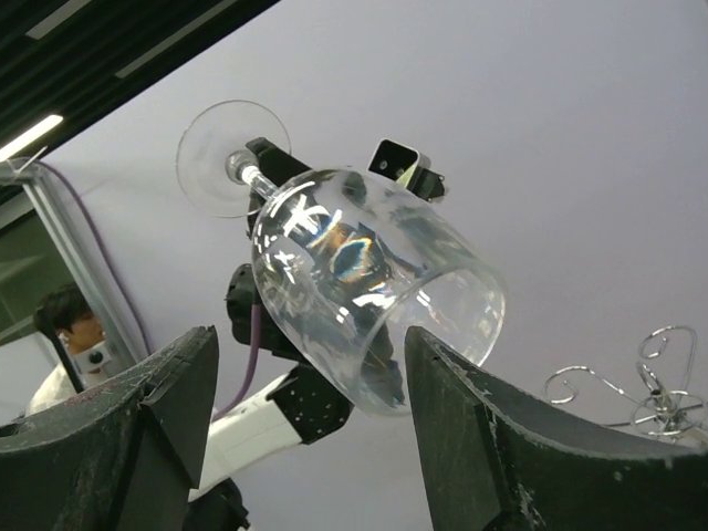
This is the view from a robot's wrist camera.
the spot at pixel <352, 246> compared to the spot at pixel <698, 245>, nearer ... the spot at pixel <352, 246>
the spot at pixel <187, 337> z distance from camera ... 12.5 cm
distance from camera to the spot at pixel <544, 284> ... 72.8 cm
